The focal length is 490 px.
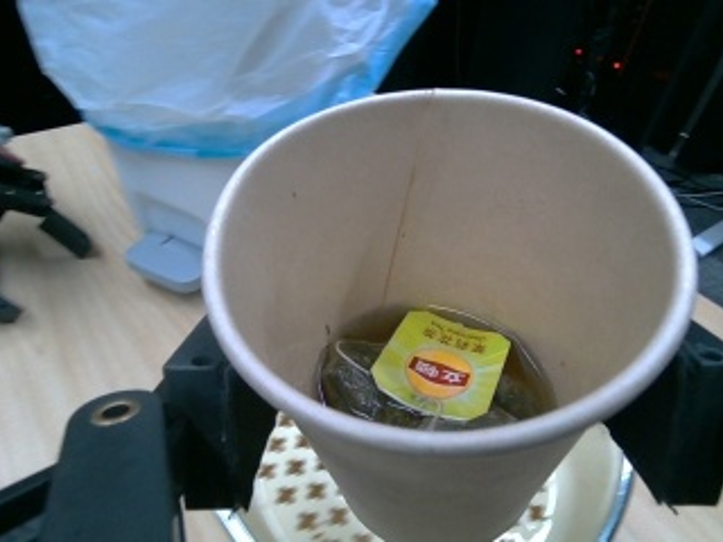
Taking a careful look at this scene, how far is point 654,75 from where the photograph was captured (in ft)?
5.97

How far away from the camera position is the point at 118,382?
331 millimetres

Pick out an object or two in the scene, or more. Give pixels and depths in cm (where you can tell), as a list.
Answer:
- paper cup [450,315]
- strainer [299,484]: 18.9 cm
- yellow tag [441,366]

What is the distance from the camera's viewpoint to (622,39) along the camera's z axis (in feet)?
6.06

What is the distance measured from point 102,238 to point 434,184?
398 millimetres

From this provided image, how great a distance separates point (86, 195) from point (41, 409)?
0.24 metres

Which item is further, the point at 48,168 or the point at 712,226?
the point at 712,226

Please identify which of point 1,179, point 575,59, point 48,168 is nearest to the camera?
point 1,179

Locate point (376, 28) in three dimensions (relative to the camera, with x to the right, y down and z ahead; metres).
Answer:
(0.009, -0.138, 0.277)

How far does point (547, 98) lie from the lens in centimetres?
170.3

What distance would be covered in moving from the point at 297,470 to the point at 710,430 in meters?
0.15

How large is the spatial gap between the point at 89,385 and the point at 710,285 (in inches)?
66.98

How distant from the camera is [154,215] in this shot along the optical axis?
15.14 inches

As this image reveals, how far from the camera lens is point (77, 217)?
453 millimetres

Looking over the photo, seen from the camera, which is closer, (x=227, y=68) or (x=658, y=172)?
(x=227, y=68)

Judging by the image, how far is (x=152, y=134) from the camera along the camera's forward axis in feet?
0.98

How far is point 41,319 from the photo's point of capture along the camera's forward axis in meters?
0.37

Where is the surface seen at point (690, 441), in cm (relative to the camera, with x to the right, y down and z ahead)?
(5.0, 2.6, 7.1)
